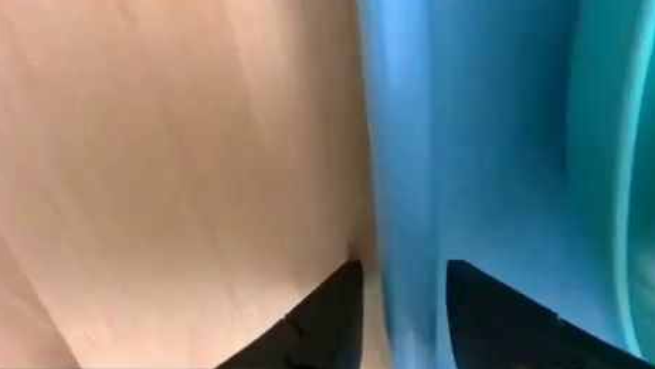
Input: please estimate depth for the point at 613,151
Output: 3.2 in
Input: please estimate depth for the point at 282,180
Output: 4.0 in
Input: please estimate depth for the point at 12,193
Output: 3.4 in
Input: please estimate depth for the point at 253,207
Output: 4.0 in
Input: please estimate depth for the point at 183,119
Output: 3.5 in
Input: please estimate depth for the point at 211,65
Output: 3.5 in
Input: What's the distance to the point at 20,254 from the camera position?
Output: 3.5 in
